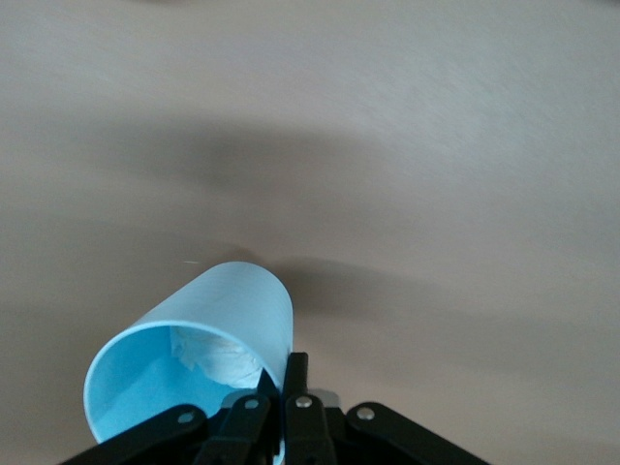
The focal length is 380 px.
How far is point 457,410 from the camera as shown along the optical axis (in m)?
0.259

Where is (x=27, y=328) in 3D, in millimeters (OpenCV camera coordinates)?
(-208, 69, 271)

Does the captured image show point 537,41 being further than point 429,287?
No

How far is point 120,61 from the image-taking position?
0.214 meters

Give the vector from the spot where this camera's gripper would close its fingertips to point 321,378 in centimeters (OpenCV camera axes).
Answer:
(1.7, 4.1, 9.7)

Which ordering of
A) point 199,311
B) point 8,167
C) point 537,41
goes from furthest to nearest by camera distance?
1. point 8,167
2. point 537,41
3. point 199,311

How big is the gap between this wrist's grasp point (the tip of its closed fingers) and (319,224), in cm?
9.5

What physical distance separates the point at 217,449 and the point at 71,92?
225mm

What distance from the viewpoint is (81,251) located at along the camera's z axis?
0.820 ft

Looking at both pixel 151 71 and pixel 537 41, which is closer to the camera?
pixel 537 41

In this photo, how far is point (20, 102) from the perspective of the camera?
22.5 centimetres

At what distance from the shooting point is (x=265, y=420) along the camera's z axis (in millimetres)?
110

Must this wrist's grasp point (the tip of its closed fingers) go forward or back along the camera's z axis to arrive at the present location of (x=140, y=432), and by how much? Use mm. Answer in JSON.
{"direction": "back", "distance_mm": 62}

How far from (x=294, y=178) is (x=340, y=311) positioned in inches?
3.59

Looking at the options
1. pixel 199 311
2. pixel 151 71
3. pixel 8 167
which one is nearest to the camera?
pixel 199 311

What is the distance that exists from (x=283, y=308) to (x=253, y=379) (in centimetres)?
4.5

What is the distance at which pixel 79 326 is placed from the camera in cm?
26.7

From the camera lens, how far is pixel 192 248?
24.2cm

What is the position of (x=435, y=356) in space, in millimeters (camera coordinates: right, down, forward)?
(82, 82, 249)

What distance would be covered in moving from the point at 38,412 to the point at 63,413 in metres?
0.021

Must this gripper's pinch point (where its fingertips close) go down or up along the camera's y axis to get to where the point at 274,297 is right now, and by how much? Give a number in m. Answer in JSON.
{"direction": "up", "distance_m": 0.025}

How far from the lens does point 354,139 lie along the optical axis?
215 millimetres

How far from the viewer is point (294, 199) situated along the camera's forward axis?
22.8cm

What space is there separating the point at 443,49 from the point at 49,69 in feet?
0.739

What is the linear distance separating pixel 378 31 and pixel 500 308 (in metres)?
0.180

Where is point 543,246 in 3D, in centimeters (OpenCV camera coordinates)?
(13.9, 0.7, 22.3)
